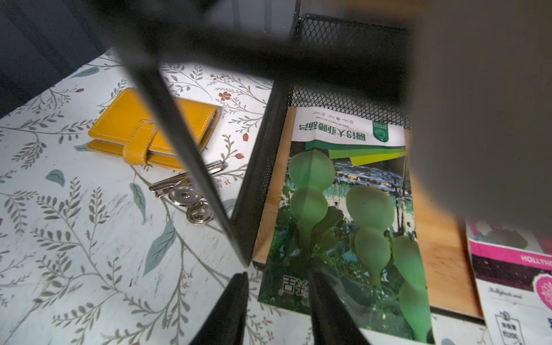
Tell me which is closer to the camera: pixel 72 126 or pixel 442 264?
pixel 442 264

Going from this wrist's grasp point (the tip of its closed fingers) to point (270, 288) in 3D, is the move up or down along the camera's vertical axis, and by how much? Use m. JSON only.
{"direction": "down", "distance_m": 0.030}

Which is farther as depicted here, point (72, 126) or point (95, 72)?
point (95, 72)

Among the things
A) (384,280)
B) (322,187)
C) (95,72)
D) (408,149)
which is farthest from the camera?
(95,72)

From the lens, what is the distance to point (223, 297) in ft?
0.25

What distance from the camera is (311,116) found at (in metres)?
0.23

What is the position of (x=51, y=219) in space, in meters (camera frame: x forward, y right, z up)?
(0.163, -0.189, -0.038)

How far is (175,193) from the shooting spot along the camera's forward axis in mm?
176

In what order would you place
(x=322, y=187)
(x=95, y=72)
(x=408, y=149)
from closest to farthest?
(x=322, y=187) → (x=408, y=149) → (x=95, y=72)

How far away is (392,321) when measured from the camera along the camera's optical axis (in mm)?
132

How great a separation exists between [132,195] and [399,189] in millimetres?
247

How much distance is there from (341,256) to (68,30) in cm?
43.3

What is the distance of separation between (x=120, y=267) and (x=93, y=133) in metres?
0.12

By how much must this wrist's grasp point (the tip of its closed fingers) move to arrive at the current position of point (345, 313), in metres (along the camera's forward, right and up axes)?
(-0.027, 0.024, 0.004)

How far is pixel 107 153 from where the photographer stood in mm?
182

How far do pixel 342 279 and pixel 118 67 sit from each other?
0.35 m

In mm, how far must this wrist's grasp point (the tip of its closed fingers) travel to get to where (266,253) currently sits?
58

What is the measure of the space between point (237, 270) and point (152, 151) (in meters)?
0.13

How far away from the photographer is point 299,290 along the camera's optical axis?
0.462 feet

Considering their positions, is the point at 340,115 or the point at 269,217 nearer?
the point at 269,217

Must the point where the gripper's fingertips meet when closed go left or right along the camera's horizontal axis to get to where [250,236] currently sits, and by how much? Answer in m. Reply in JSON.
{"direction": "left", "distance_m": 0.018}

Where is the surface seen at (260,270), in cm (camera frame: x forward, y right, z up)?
(15.1, -1.2, -7.2)

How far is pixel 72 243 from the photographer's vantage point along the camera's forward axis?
0.15 metres

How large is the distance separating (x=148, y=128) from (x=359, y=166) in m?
0.21

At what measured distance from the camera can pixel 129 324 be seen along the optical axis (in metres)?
0.13

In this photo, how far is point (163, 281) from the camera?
0.481 ft

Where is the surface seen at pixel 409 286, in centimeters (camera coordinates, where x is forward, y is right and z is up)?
(14.1, 9.8, -7.8)
